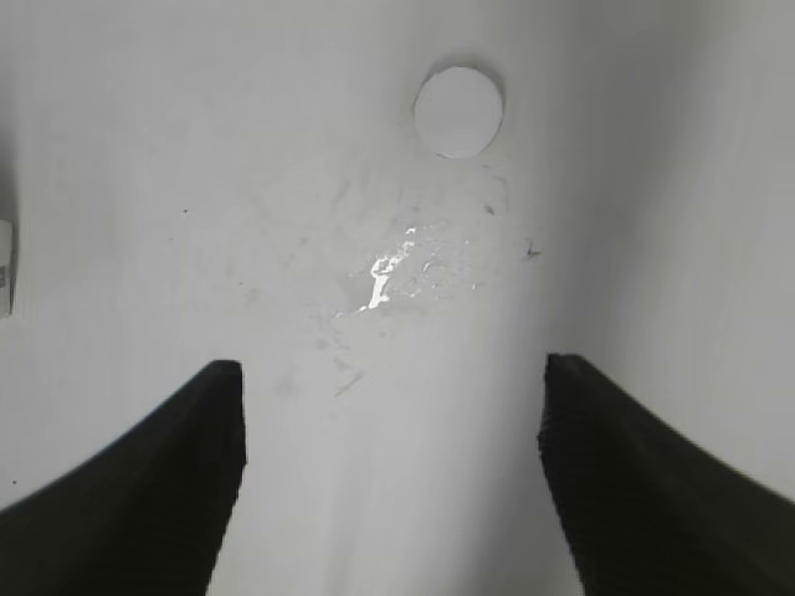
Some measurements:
the bottle at (6, 266) left/right from fingers - 19.8 cm left
gripper advance to level with the bottle at (6, 266) - 19.9 cm
